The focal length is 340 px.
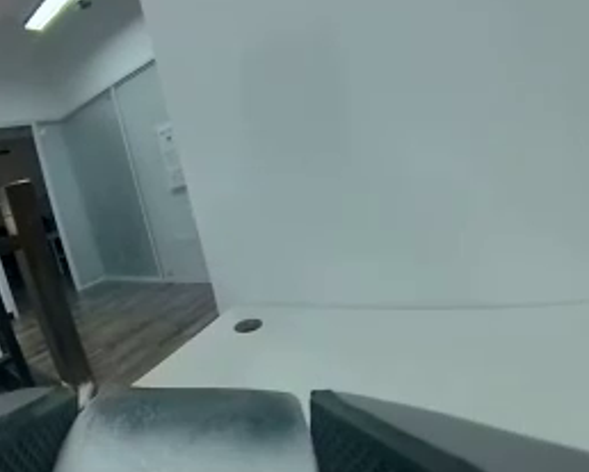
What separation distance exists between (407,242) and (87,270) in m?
5.04

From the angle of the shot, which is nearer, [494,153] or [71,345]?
[494,153]

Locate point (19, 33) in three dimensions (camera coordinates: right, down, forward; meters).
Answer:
(-3.259, -2.609, 2.972)

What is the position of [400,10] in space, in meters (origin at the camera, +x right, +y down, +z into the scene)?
(0.194, -0.368, 0.526)

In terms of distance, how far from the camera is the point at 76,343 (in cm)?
159.1

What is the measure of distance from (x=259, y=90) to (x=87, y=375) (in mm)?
1818

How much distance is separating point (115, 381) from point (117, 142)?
2.91 metres

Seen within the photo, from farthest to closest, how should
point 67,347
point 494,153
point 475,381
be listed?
point 67,347 → point 494,153 → point 475,381

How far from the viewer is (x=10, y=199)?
4.394 ft

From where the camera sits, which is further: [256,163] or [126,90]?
[126,90]

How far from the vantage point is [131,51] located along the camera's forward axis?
310.3 cm

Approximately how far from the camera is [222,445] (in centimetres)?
7.5

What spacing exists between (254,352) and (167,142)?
332.8 centimetres

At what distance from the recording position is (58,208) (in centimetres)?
402.4

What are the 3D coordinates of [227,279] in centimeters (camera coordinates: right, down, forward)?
(-16.7, 11.1, 85.9)

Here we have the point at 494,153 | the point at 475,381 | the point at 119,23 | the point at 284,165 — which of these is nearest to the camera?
the point at 475,381

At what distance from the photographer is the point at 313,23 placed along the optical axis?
0.59m

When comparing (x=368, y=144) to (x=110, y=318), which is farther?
(x=110, y=318)

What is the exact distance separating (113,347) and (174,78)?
8.547 ft

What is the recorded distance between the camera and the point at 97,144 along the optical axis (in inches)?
152.24

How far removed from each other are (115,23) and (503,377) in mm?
4202

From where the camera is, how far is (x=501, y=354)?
482 mm

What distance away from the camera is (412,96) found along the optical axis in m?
0.57
